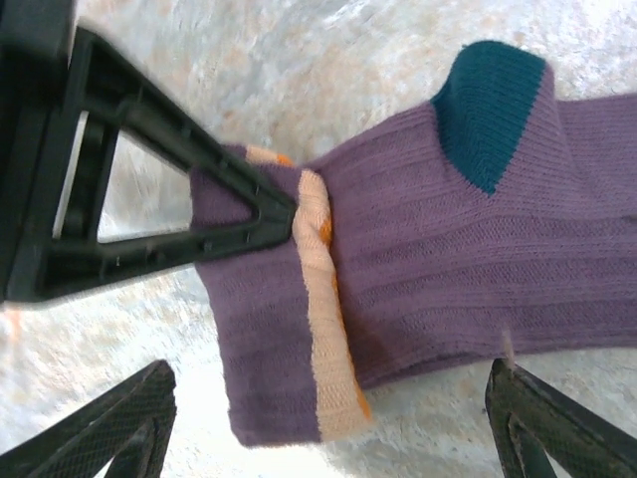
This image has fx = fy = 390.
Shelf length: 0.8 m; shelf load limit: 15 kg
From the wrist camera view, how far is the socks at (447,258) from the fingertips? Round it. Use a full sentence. The Euclidean distance from the gripper fingertips to the socks at (447,258) is 6 cm.
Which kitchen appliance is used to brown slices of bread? a toaster
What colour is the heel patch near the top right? teal
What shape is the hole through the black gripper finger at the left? roughly triangular
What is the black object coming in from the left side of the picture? a robot gripper finger
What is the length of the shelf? 0.8 m
